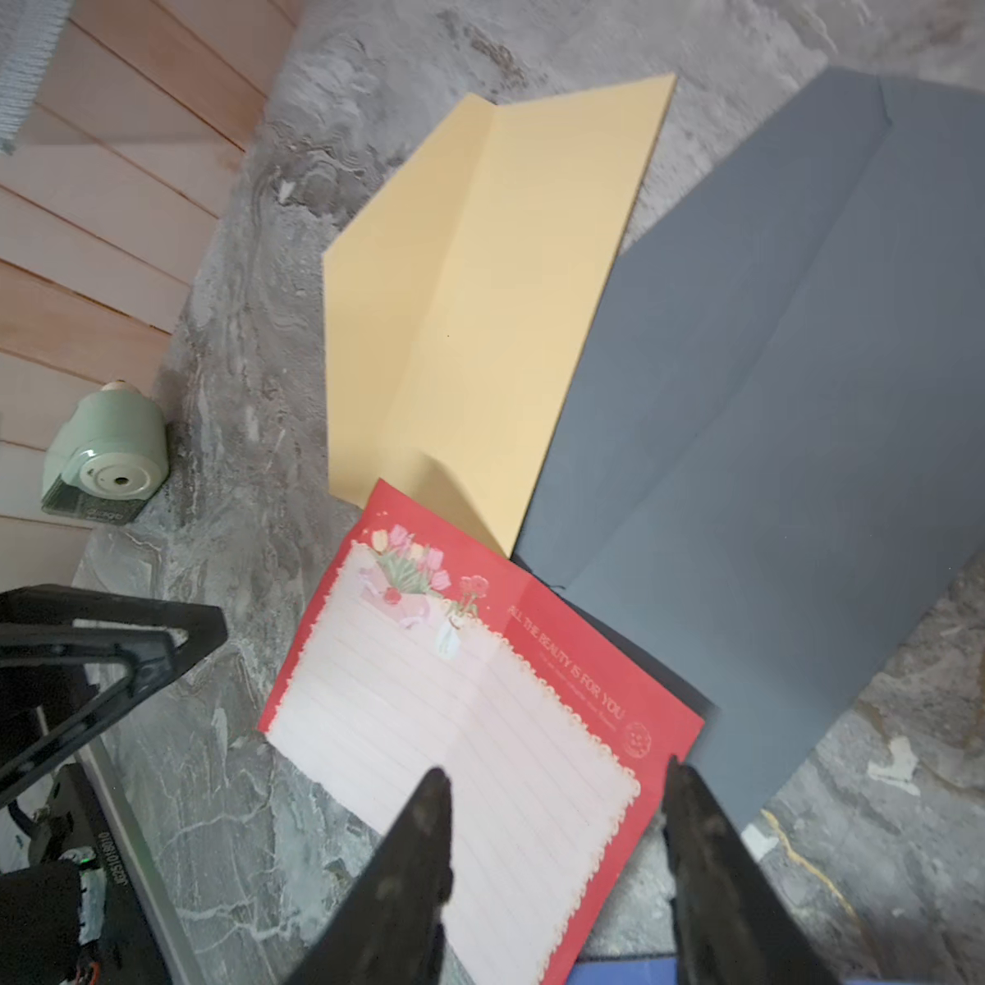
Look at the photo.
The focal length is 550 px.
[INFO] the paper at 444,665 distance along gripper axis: 12.0 centimetres
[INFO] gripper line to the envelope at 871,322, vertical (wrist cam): Up: 5.3 centimetres
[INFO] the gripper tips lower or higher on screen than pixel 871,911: Higher
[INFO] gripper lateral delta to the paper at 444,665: Left: 5.4 centimetres
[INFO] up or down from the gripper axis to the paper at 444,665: Down
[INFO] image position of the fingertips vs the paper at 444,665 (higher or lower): Lower
